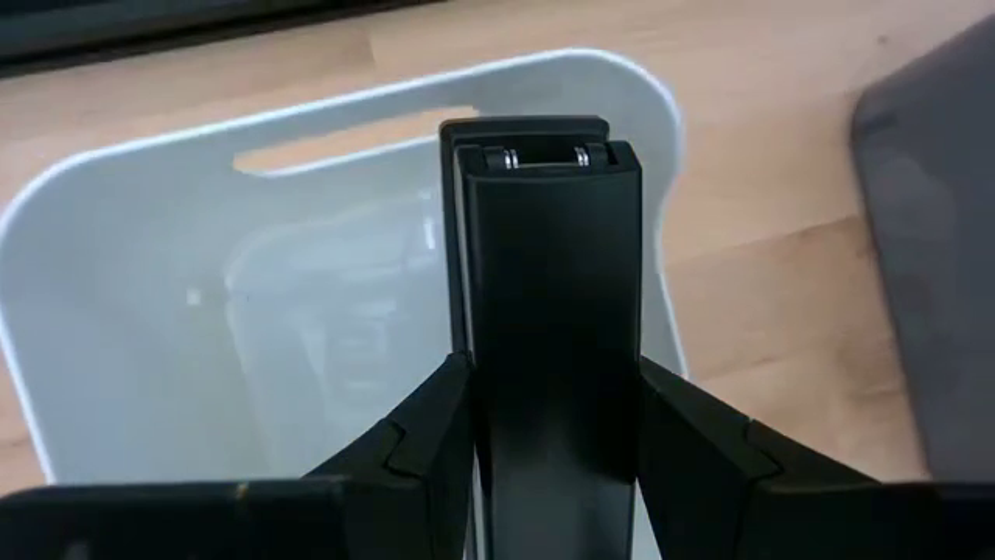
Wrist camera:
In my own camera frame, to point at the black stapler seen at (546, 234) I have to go up.
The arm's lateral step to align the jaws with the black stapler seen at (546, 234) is 0.3 cm left.
